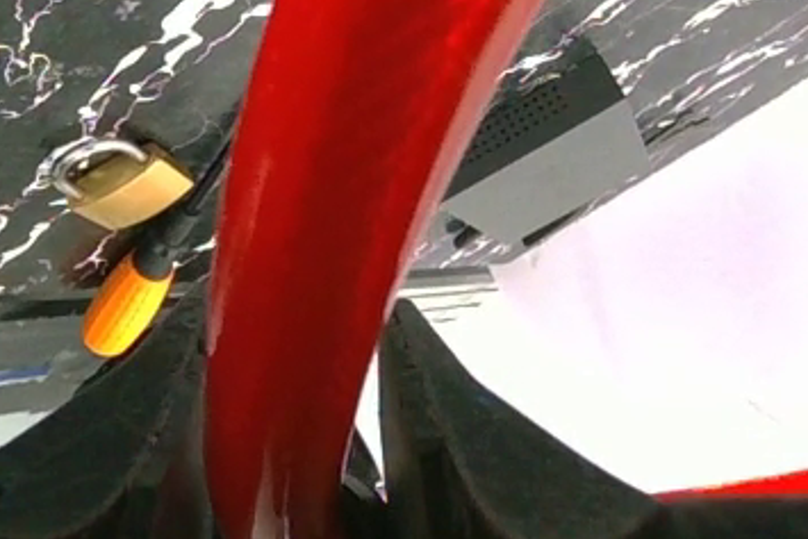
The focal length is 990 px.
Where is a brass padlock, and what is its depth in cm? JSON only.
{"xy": [121, 183], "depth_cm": 33.8}
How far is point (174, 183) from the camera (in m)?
0.352
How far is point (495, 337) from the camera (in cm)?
84.7
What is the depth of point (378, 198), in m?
0.073
